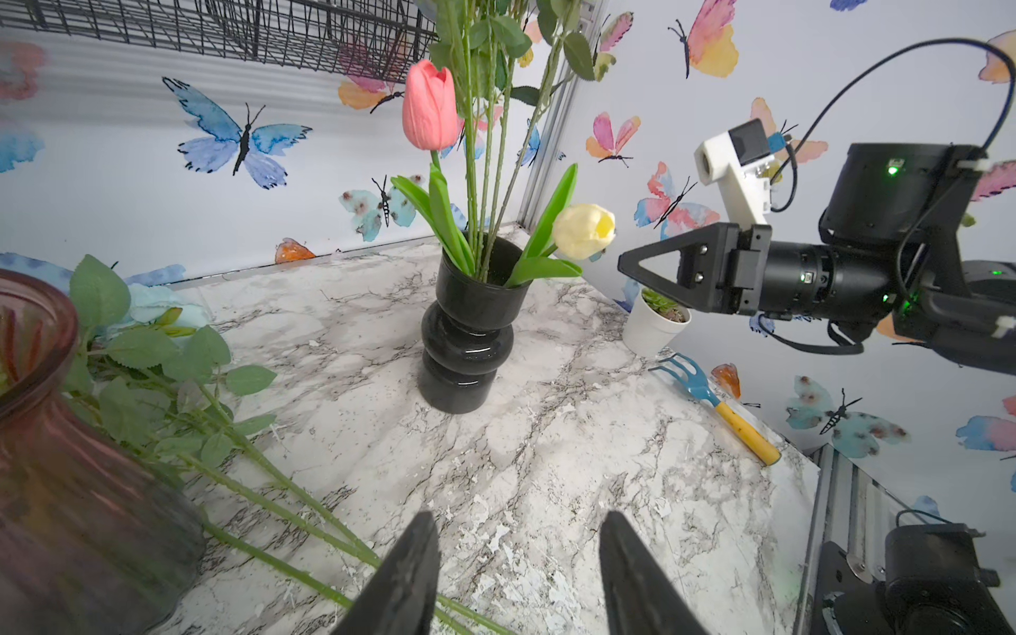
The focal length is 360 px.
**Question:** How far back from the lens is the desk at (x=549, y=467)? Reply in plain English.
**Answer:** The distance between the lens and the desk is 16.3 inches.

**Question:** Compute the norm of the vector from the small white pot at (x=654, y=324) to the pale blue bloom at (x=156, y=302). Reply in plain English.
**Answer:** A string stretched from the small white pot to the pale blue bloom would measure 24.4 inches.

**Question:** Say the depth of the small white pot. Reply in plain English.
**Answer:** From the viewpoint of this photo, the small white pot is 22.7 inches away.

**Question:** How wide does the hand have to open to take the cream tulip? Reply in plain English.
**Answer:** To grasp the cream tulip, the gripper must open about 1.6 inches.

